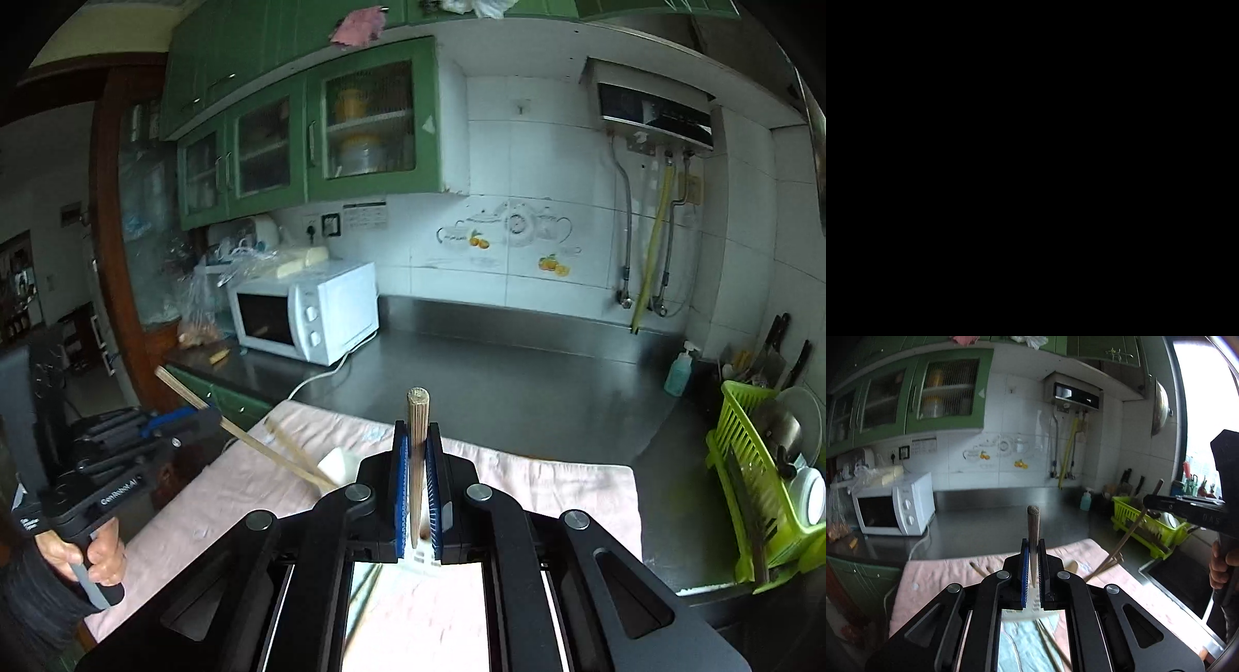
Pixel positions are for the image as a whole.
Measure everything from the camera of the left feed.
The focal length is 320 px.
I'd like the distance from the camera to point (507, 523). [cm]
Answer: 6.6
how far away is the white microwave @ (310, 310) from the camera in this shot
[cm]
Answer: 82.6
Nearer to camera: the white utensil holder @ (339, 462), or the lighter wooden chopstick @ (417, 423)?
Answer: lighter wooden chopstick
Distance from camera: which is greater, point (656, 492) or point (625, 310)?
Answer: point (625, 310)
